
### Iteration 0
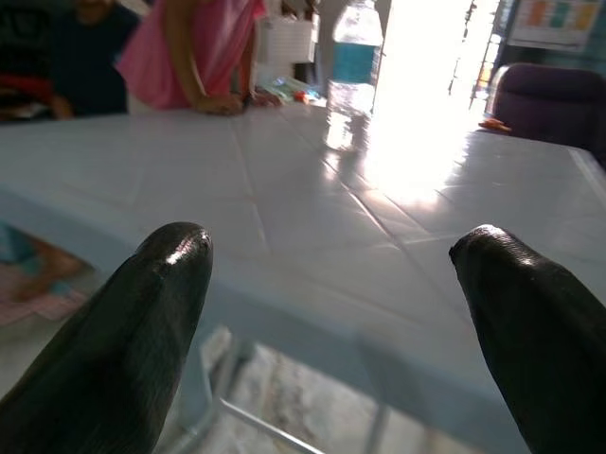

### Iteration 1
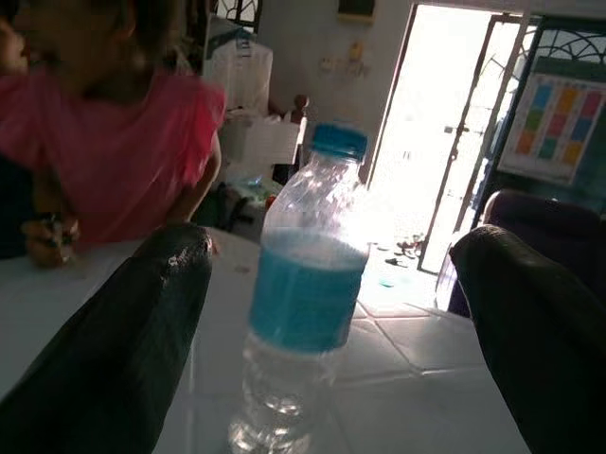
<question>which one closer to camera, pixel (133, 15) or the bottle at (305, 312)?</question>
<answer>The bottle at (305, 312).</answer>
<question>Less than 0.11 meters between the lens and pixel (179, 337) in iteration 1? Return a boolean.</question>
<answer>True</answer>
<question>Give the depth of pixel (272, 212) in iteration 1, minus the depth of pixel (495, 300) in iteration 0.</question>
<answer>0.156 meters.</answer>
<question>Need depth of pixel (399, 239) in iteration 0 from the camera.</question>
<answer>0.301 meters.</answer>
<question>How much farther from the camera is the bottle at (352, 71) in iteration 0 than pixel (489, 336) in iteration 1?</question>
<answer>0.462 meters.</answer>
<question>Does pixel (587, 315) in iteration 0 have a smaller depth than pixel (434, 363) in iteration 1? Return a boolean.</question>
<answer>True</answer>
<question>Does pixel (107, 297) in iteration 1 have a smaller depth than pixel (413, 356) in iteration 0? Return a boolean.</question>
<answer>True</answer>
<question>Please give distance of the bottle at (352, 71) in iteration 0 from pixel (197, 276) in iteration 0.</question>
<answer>0.520 meters.</answer>
